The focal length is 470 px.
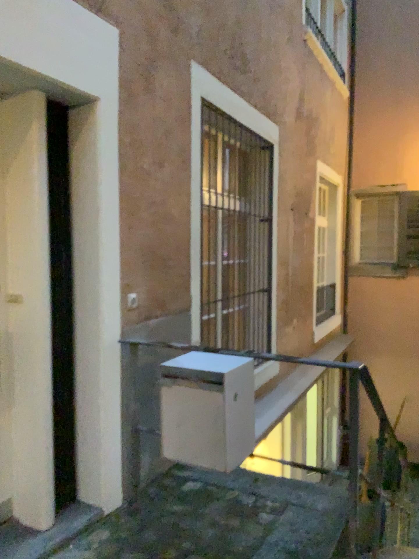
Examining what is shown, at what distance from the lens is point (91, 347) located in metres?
2.37

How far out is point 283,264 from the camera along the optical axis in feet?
16.0

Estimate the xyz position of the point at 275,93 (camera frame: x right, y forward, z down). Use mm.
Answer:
(645, 4555, -1743)

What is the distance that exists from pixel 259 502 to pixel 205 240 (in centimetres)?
169

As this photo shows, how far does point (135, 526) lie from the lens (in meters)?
2.24

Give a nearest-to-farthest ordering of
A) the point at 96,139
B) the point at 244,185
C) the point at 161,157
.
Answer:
the point at 96,139
the point at 161,157
the point at 244,185

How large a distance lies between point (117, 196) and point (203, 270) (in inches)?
41.4

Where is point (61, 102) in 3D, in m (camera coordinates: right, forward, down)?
(-0.71, 2.25, -0.82)

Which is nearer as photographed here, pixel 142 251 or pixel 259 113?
pixel 142 251

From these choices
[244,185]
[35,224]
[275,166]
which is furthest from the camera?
[275,166]

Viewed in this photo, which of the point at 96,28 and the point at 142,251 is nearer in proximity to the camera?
the point at 96,28

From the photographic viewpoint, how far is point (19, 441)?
7.07 feet

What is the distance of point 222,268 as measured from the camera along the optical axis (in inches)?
141

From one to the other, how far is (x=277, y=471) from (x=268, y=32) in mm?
3774

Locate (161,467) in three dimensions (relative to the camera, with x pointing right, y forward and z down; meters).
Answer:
(-0.28, 2.81, 1.16)

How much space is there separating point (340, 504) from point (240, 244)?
207 cm

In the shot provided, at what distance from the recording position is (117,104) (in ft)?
7.83

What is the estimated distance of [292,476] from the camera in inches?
111

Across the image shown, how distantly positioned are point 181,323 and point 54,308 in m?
1.02

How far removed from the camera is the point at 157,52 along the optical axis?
2.69 meters

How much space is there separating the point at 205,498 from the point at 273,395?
194 centimetres

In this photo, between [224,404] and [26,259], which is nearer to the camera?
[224,404]

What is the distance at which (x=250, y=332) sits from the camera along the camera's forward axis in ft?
13.6
